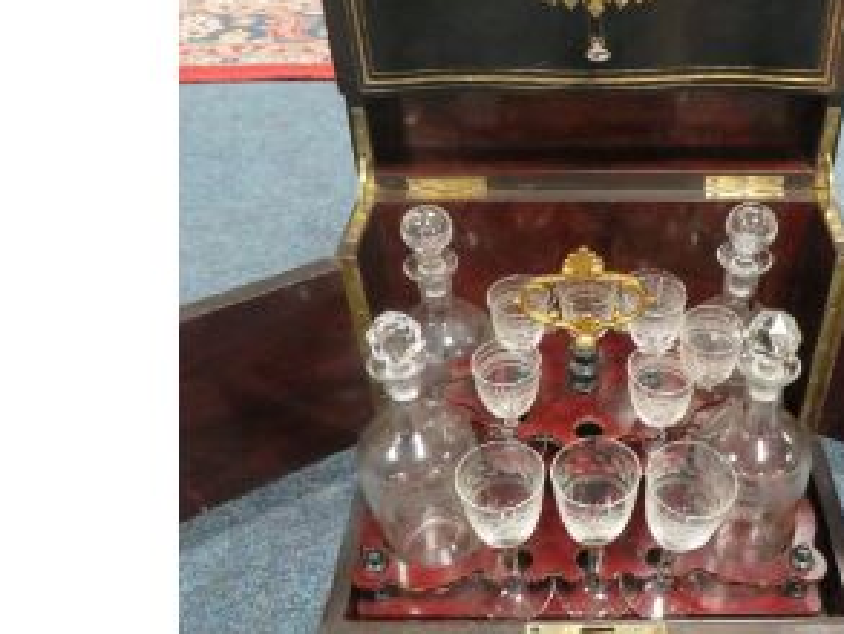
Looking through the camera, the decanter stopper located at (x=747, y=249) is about 79.7 cm away.
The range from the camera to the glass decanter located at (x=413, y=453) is 72.8 cm.
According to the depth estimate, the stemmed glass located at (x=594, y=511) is 68.0 cm from the camera.
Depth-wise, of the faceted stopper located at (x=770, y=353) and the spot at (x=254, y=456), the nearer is the faceted stopper located at (x=770, y=353).
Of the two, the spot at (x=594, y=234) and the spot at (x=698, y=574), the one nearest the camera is the spot at (x=698, y=574).
